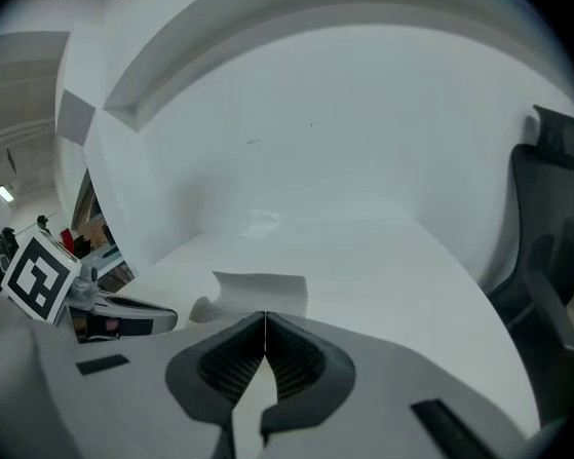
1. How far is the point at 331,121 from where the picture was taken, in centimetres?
34.4 centimetres
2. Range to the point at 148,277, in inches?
13.1 inches
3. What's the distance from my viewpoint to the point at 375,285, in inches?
8.6 inches
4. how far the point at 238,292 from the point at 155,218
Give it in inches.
26.1 inches
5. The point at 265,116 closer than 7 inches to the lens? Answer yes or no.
No
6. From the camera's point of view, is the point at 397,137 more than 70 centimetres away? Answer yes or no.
No
